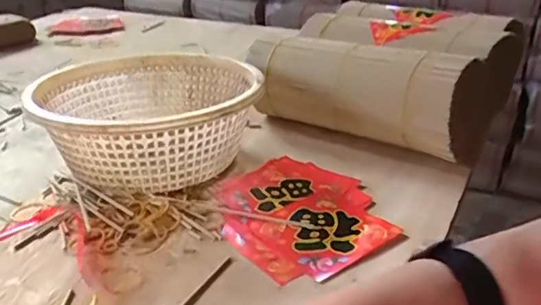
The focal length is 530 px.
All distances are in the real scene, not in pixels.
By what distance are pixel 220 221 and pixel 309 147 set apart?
0.232 meters

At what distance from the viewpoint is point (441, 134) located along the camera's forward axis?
606 mm

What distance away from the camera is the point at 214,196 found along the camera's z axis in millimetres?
599

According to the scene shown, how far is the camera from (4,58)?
1.150 meters

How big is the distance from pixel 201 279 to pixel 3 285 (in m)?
0.180

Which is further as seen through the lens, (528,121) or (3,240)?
(528,121)

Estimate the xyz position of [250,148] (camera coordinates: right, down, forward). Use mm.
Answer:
(-29, -6, 751)

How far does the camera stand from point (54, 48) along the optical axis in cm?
118.3

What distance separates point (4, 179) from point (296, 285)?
16.08 inches

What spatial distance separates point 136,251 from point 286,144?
30.5cm

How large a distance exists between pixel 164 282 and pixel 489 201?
1.827m

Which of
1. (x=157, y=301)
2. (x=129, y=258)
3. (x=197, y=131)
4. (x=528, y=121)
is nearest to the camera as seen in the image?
(x=157, y=301)

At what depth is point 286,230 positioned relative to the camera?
531 mm

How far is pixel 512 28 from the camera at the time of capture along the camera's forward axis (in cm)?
75.8

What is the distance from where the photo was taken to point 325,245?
1.680 ft

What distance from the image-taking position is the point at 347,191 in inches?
23.51

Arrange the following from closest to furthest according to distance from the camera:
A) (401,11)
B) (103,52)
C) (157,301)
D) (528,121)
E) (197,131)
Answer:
1. (157,301)
2. (197,131)
3. (401,11)
4. (103,52)
5. (528,121)

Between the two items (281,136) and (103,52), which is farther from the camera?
(103,52)

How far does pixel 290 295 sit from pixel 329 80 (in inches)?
13.28

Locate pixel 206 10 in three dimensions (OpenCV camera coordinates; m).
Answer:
(-0.253, -0.564, 2.096)

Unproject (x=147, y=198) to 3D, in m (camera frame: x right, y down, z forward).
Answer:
(-0.135, 0.050, 0.581)

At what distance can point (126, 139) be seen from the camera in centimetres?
53.8

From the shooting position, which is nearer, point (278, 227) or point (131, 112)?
point (278, 227)
